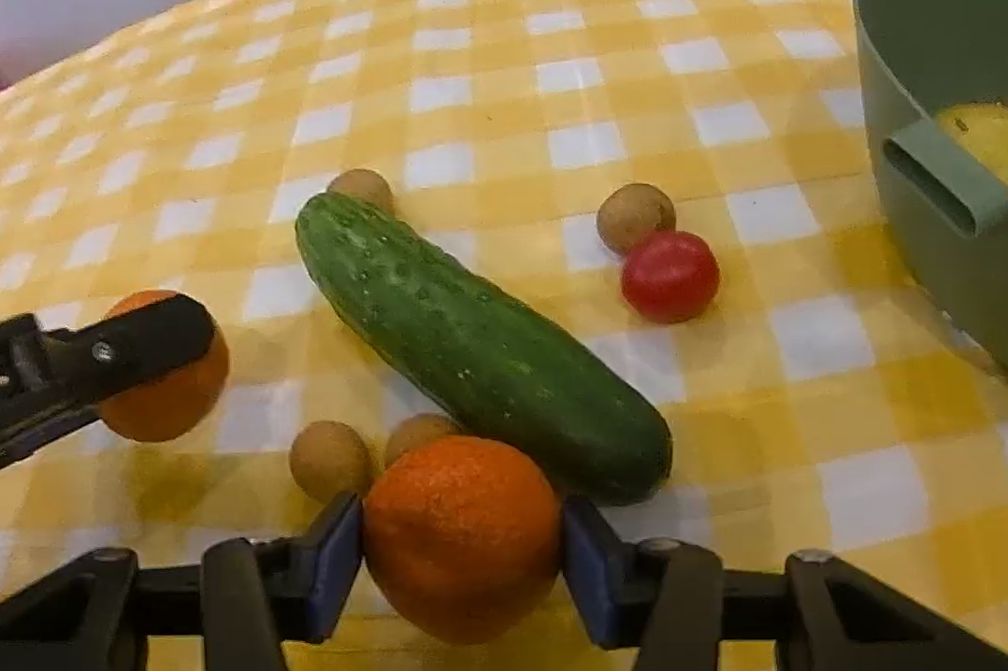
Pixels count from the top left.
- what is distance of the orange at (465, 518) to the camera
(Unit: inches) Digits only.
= 4.6
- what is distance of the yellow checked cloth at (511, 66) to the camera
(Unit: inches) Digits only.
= 12.7
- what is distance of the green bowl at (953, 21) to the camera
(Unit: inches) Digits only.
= 8.0
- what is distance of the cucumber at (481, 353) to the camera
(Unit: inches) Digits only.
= 7.1
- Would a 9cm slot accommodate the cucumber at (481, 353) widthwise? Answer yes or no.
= yes
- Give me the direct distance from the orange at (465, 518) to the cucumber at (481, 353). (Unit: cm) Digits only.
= 6.9
